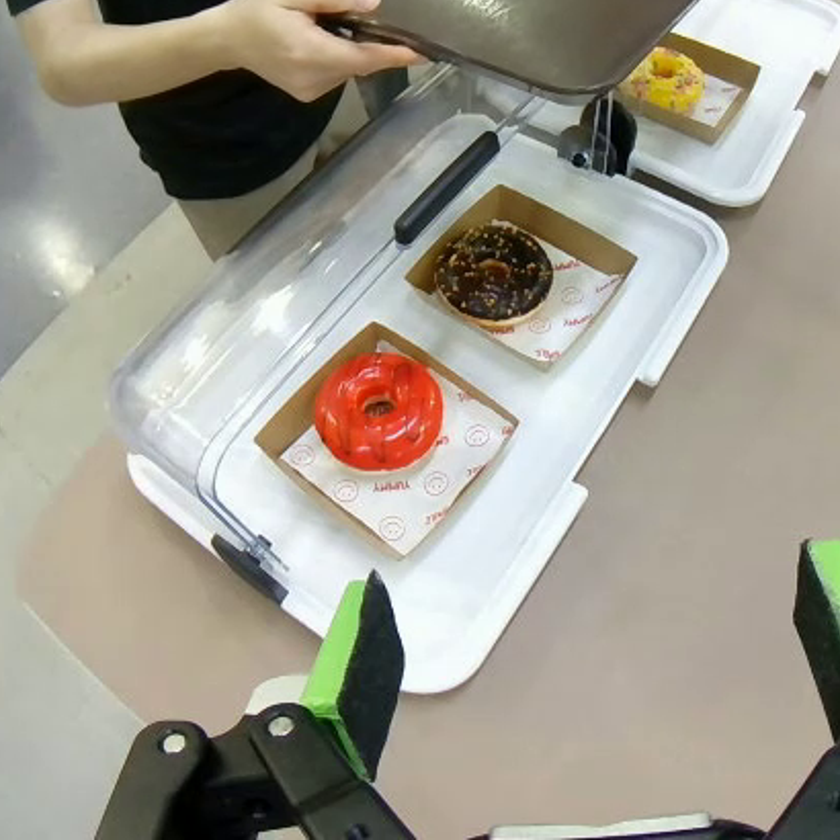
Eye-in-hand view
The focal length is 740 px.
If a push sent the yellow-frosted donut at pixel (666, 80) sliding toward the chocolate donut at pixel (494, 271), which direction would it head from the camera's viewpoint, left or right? left
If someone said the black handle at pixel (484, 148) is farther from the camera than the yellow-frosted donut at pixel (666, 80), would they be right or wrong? wrong
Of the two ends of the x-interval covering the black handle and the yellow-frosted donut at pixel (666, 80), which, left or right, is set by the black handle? left
